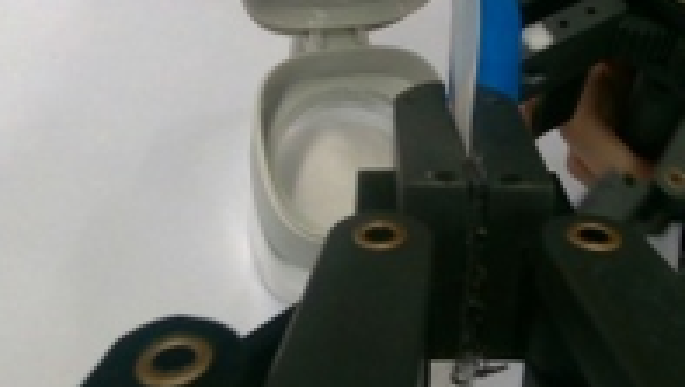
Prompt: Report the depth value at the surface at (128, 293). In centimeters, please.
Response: 29.9 cm.

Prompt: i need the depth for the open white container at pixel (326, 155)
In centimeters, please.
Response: 25.4 cm.

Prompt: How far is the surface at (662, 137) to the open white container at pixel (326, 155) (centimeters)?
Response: 12.4 cm.

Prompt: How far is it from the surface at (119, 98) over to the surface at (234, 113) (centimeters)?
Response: 5.7 cm.

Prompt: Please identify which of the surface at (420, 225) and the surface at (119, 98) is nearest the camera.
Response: The surface at (420, 225).

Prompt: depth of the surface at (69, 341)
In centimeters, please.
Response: 28.9 cm.

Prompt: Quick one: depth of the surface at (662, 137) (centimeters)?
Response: 21.1 cm.

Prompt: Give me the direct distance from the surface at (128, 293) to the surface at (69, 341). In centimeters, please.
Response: 2.9 cm.

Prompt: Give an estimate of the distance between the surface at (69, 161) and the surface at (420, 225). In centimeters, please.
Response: 27.6 cm.

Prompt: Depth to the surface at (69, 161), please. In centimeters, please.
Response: 31.8 cm.

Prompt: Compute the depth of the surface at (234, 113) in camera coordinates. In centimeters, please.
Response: 33.9 cm.

